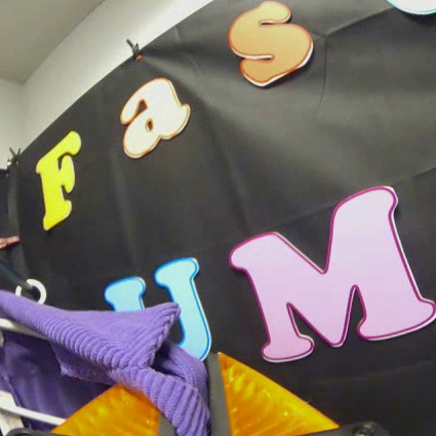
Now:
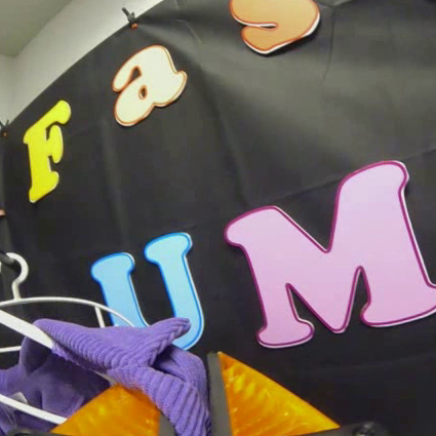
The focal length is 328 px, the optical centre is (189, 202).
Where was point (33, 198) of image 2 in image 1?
[47, 226]
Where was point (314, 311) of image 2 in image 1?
[314, 327]
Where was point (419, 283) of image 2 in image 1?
[411, 298]
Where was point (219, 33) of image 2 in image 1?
[219, 64]
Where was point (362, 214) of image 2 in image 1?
[355, 237]
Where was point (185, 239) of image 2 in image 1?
[192, 264]
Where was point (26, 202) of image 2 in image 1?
[40, 229]
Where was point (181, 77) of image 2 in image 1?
[184, 110]
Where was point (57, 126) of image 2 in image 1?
[69, 157]
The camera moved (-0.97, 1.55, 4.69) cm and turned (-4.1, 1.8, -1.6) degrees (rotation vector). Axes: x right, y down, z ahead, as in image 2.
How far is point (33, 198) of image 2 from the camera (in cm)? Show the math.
Match in image 1: (47, 226)
Lens distortion: too large to triangulate
Depth by eye ≈ 102.2 cm
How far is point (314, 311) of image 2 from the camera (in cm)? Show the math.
Match in image 1: (314, 327)
Lens distortion: too large to triangulate
Depth by eye ≈ 48.4 cm
